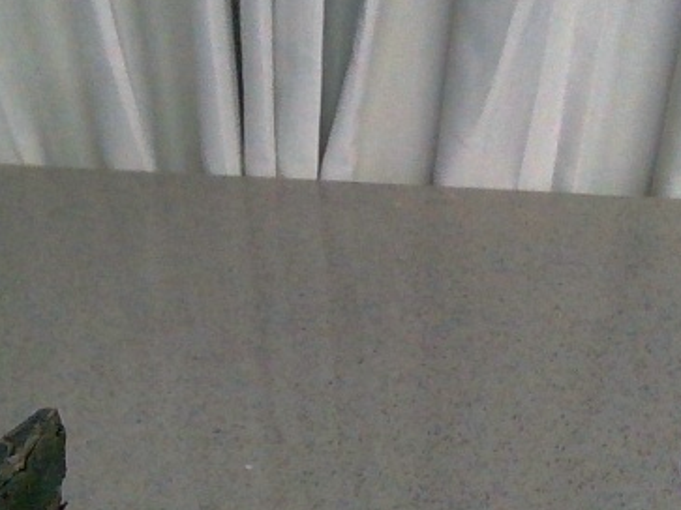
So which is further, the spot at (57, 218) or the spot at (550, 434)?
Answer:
Of the spot at (57, 218) and the spot at (550, 434), the one with the larger depth is the spot at (57, 218).
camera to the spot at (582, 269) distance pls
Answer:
The spot at (582, 269) lies at roughly 572 millimetres from the camera.
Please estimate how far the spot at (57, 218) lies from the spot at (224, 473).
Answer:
Straight-line distance, the spot at (57, 218) to the spot at (224, 473): 357 millimetres.
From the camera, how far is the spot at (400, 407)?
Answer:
The spot at (400, 407) sits 442 millimetres from the camera.
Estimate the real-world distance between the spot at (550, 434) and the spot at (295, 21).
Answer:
The straight-line distance between the spot at (550, 434) and the spot at (295, 21) is 375 millimetres.
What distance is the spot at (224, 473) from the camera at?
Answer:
The spot at (224, 473) is at a depth of 396 millimetres.
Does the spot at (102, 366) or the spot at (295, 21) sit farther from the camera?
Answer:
Given the spot at (102, 366) and the spot at (295, 21), the farther one from the lens is the spot at (295, 21).
